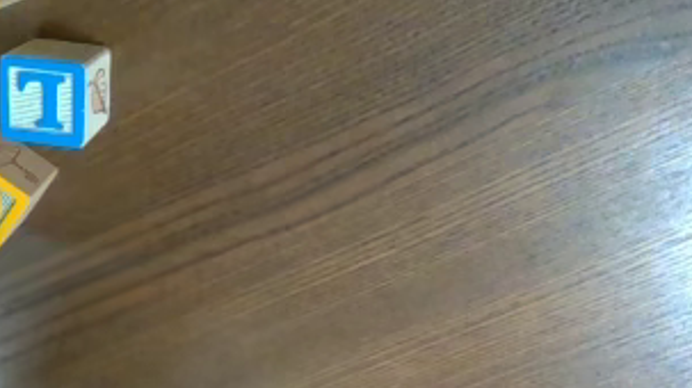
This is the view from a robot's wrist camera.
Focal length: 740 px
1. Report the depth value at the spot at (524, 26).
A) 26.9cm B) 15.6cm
A)
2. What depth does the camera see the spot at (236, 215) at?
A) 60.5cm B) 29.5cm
B)
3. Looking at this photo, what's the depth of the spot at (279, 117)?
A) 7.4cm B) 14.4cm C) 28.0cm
C)
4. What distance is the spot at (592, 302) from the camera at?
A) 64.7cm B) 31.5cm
B)
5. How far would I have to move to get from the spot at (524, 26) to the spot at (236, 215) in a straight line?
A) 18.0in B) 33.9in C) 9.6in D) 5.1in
D)
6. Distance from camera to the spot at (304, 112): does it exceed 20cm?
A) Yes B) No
A)
